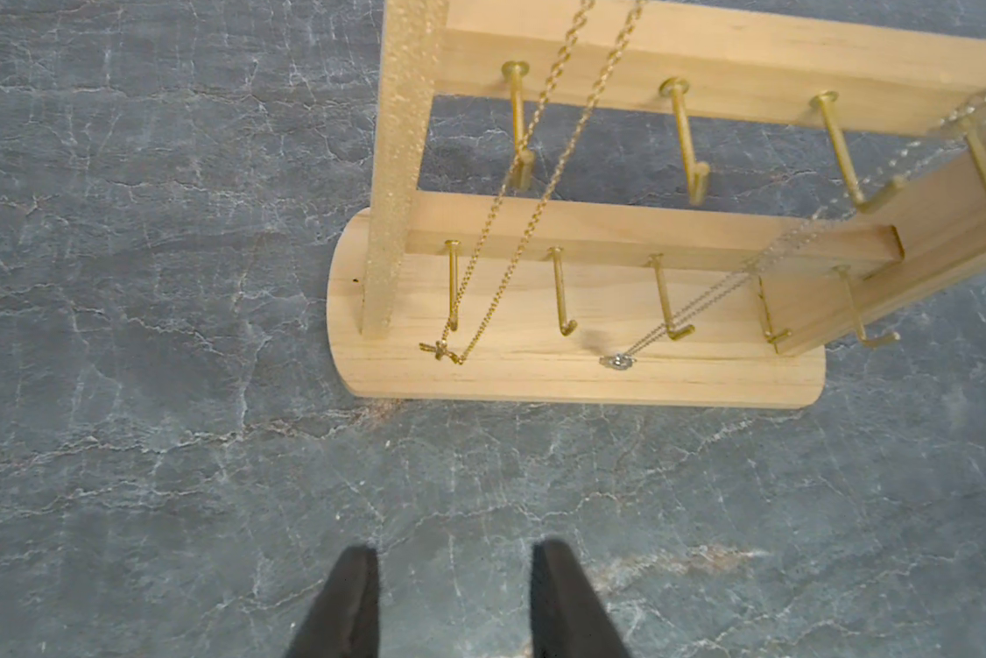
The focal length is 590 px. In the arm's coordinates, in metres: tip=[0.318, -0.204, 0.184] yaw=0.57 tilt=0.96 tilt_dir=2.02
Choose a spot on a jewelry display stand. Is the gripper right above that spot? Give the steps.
Jewelry display stand: pixel (732, 374)
Where the gripper would land: (372, 574)
Offset right in the picture ≈ 0.172 m
Offset up in the picture ≈ 0.081 m
Picture right, in the arm's axes = (cos(yaw), sin(yaw)) = (cos(0.57), sin(0.57)) = (0.842, 0.540)
Picture up, in the arm's axes = (-sin(yaw), cos(yaw)) = (-0.540, 0.842)
Move = offset right × picture right + offset up × picture up = 0.172 × (0.842, 0.540) + 0.081 × (-0.540, 0.842) = (0.101, 0.161) m
New position = tip + move = (0.318, -0.204) + (0.101, 0.161) = (0.419, -0.043) m
Length of the move = √(0.101² + 0.161²) = 0.190 m
Lined up (within 0.02 m)? 0.190 ≥ 0.02, so no
